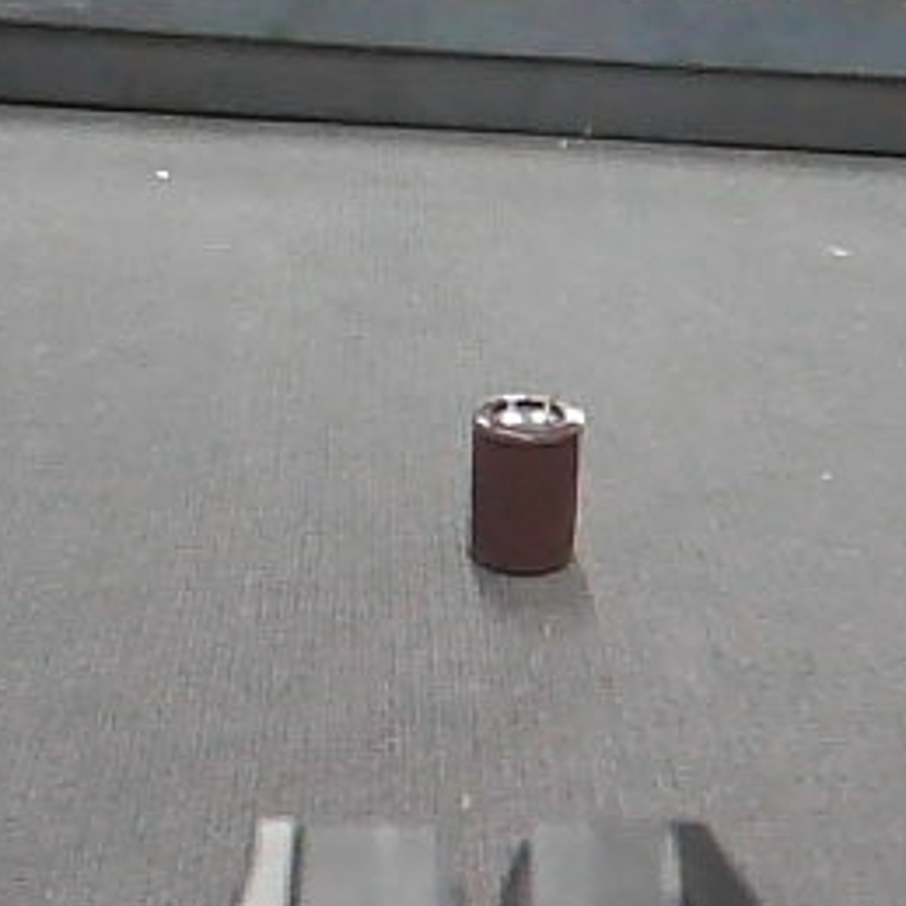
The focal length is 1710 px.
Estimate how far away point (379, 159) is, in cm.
84.9
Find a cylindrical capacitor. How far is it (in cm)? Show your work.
Pixel: (526, 432)
Opposite edges: (523, 572), (529, 397)
Apparent size = √((529 − 523)² + (572 − 397)²) = 175 px
True size ≈ 4.8 cm
Distance = focal length × true size / apparent size = 1710 × 4.8 / 175 = 46.9 cm
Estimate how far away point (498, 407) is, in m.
0.476
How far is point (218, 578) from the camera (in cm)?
46.5
